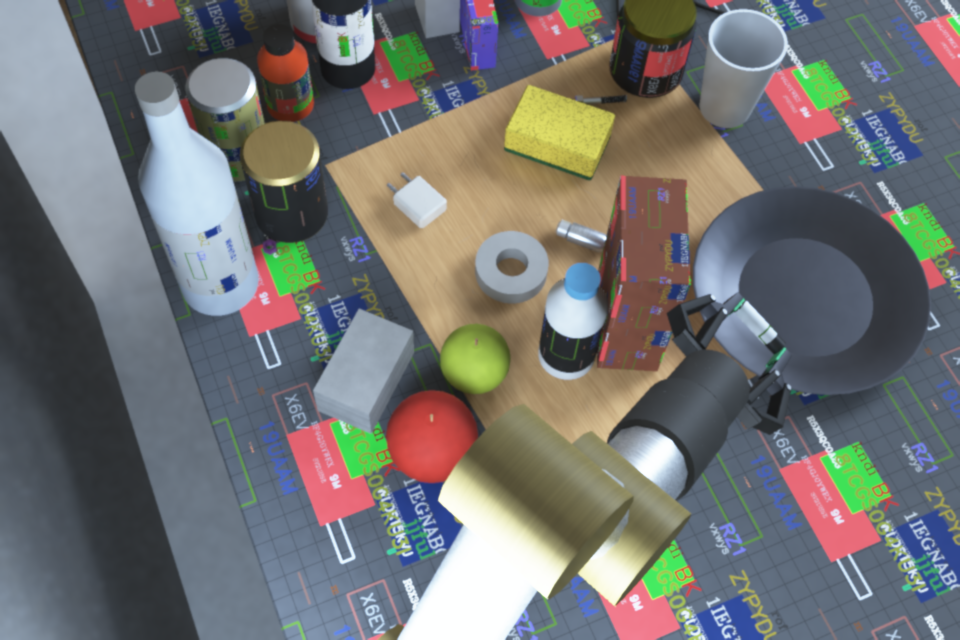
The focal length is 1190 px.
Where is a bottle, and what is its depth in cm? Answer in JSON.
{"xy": [193, 205], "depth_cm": 99.0}
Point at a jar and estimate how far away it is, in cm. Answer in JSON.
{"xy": [652, 45], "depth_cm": 121.9}
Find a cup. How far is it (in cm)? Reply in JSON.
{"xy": [742, 48], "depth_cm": 125.0}
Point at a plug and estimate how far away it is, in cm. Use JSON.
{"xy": [581, 235], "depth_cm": 118.8}
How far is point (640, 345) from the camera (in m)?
1.094
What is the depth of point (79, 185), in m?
2.146
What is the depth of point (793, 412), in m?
1.127
